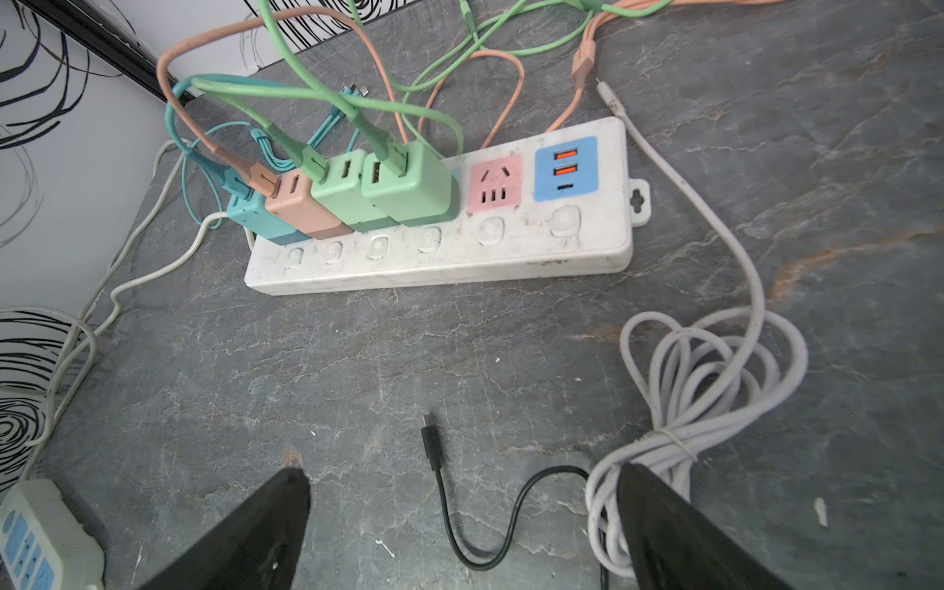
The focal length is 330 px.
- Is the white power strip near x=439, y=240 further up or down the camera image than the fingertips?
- Up
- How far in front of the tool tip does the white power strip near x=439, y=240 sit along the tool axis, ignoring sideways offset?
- 13.7 cm
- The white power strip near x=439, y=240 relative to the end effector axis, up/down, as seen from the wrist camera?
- Up: 2.3 cm
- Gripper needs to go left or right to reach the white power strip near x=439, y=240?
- Left
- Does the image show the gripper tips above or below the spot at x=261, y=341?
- Below
